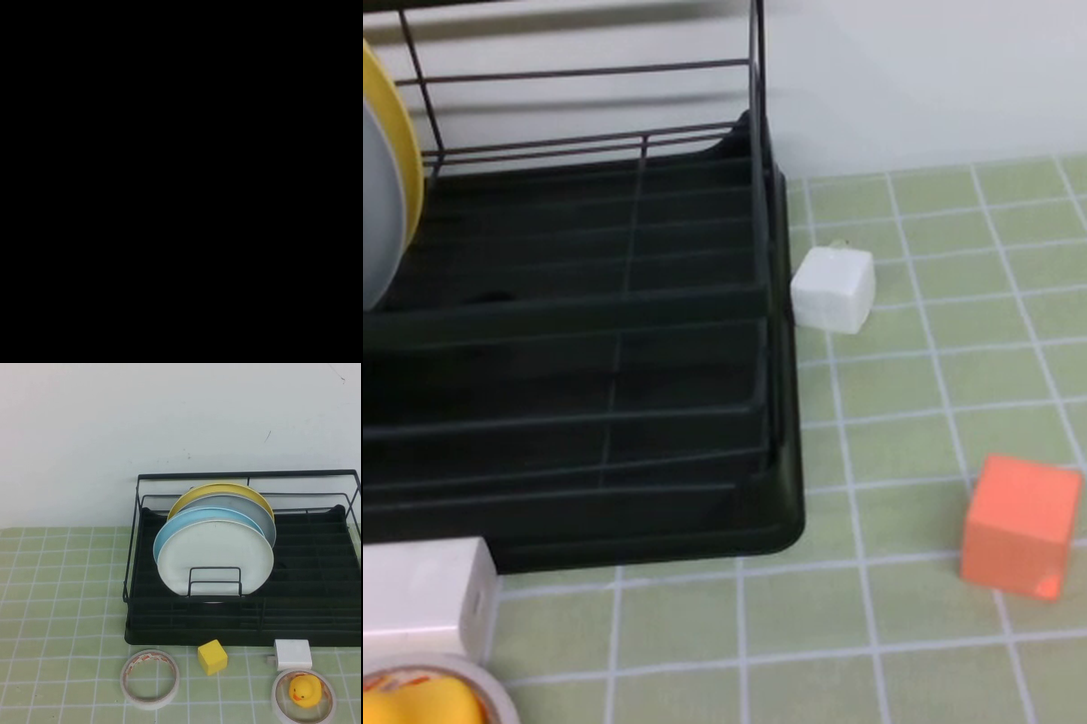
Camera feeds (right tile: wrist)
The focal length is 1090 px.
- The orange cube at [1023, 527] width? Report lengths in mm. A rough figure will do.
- 40 mm
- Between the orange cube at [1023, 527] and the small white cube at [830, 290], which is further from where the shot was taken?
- the small white cube
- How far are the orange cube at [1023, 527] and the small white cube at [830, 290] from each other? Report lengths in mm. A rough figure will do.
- 191 mm
